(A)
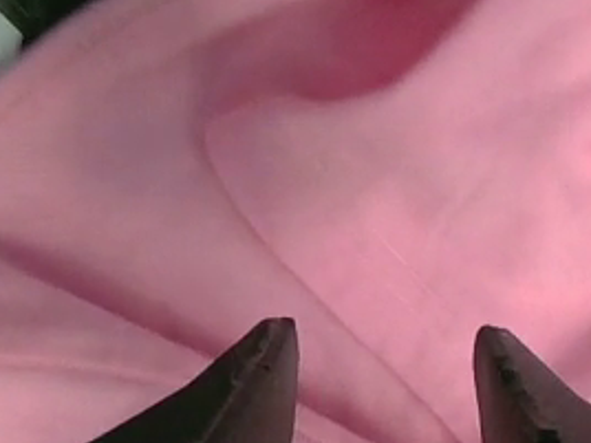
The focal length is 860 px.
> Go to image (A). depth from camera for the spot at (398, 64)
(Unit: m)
The camera is 0.176 m from the spot at (398, 64).
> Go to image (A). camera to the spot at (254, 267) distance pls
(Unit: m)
0.187 m from the camera.
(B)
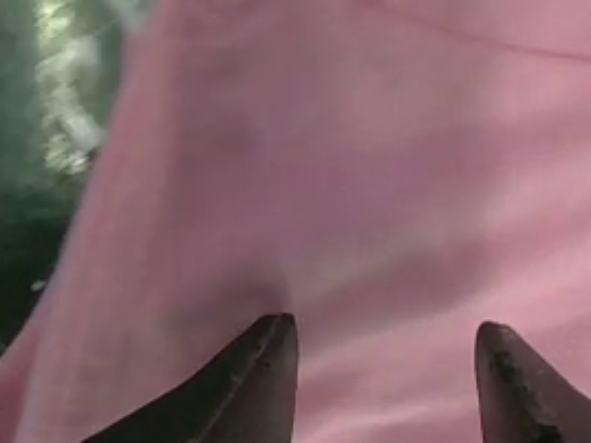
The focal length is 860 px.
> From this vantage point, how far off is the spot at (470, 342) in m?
It's 0.161 m away.
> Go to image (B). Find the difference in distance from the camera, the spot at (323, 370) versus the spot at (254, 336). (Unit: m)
Just about 0.026 m.
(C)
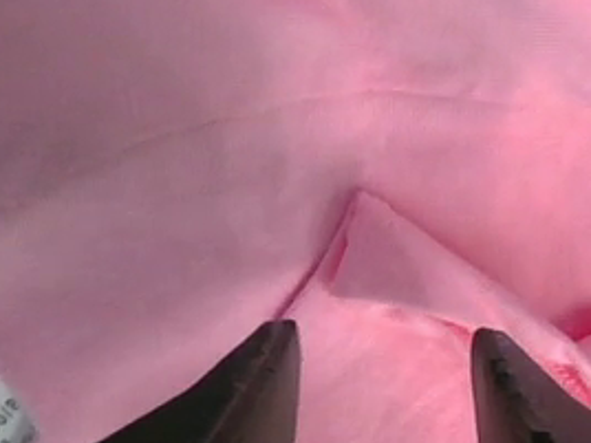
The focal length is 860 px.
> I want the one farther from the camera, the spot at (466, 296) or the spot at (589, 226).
the spot at (589, 226)
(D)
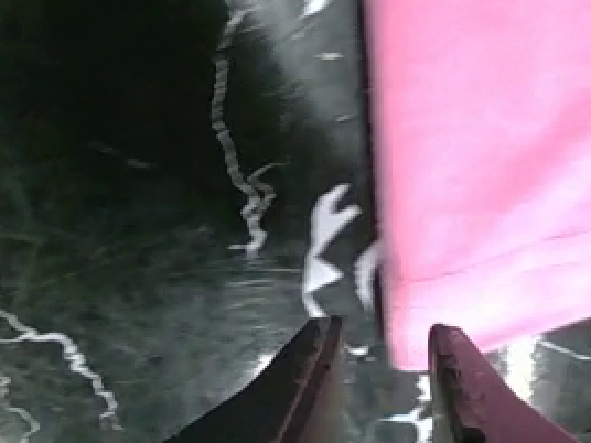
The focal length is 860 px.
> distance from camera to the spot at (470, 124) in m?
It's roughly 0.151 m from the lens.
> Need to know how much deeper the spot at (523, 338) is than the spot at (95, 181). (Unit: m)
It's 0.030 m farther away.
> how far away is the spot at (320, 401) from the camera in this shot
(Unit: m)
It's 0.126 m away.
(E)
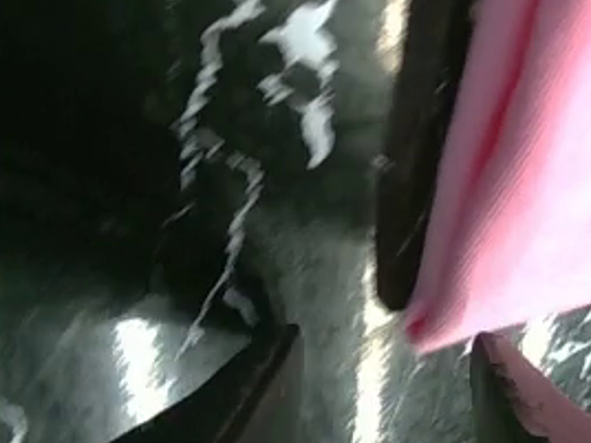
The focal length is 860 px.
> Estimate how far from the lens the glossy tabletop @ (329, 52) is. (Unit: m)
About 0.127 m from the camera.
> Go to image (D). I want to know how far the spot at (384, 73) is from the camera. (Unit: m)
Looks like 0.144 m.
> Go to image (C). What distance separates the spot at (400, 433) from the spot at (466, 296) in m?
Roughly 0.040 m in a straight line.
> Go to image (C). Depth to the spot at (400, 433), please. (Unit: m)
It's about 0.188 m away.
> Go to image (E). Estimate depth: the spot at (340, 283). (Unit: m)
The depth is 0.154 m.
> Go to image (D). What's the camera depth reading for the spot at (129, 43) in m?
Close to 0.136 m.
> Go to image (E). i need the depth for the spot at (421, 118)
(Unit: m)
It's roughly 0.141 m from the lens.
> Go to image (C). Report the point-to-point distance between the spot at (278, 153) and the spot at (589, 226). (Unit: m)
My estimate is 0.082 m.
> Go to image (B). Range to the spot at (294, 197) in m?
Close to 0.149 m.
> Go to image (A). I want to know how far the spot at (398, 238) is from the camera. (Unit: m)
That's 0.188 m.
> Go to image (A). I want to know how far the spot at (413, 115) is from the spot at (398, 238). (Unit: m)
Around 0.031 m.
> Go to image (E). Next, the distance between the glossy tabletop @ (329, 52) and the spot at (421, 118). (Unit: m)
About 0.023 m.
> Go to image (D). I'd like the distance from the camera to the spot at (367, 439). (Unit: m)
0.190 m or so.
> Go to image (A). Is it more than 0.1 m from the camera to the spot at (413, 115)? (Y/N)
Y
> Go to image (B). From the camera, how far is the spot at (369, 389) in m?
Estimated at 0.166 m.
